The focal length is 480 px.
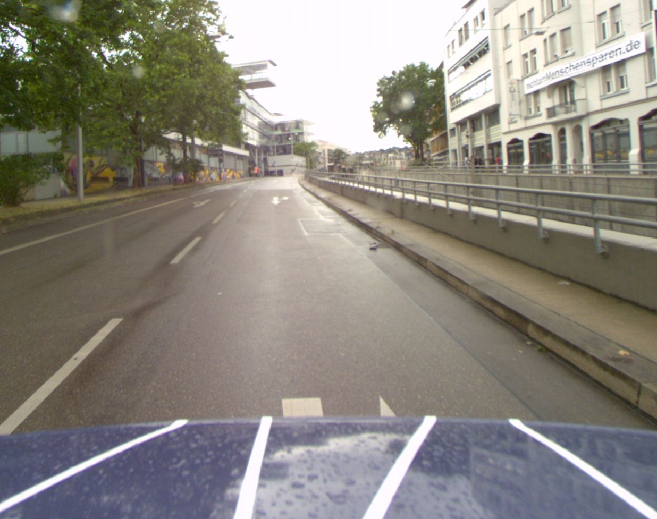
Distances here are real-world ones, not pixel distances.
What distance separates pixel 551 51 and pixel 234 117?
81.4ft

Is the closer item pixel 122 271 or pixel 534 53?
pixel 122 271

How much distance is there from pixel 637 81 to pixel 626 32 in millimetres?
3313

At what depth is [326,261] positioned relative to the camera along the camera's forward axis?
342 inches

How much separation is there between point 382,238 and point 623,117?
2968cm

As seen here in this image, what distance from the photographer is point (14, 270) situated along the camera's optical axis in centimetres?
833

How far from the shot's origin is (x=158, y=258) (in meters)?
9.27

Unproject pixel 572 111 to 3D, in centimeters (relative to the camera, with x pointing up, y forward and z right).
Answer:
(1128, 3751, 1799)

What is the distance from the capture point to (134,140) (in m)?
24.6

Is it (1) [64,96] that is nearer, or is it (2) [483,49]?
(1) [64,96]

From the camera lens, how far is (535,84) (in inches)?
1587

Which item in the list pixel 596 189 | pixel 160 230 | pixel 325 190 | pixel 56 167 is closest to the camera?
pixel 160 230

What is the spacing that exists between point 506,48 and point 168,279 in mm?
46292

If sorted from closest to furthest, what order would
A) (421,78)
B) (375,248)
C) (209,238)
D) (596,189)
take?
(375,248) → (209,238) → (596,189) → (421,78)

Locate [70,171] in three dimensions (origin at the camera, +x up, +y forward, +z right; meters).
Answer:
(6.06, 31.69, -18.35)

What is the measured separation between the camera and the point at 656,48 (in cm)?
2917

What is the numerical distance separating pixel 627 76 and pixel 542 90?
9000 millimetres

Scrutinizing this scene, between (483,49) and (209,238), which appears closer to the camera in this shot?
(209,238)

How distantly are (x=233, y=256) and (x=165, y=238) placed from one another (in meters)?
3.44

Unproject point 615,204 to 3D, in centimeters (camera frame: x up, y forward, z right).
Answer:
(193, 1702, 918)

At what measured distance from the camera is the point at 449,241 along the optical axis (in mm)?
9217

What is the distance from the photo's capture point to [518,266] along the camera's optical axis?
674cm

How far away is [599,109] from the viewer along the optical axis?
3427cm
